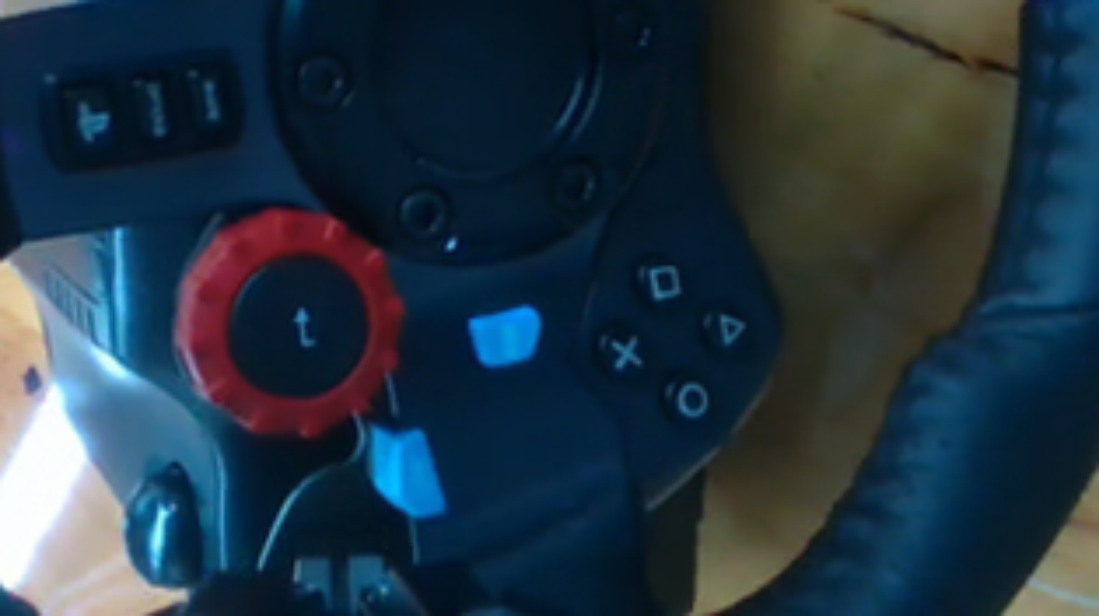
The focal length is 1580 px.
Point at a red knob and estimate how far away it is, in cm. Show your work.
Location: (292, 309)
Endpoints: (200, 253), (377, 391)
Span in the image = sqrt((377 - 200)^2 + (391 - 253)^2) = 224 px
Actual span: about 3.7 cm
Depth = focal length * actual span / span in the image = 1580 * 3.7 / 224 = 26.1 cm
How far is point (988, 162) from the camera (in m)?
0.374
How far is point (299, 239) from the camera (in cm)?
25.0
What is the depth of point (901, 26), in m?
0.382
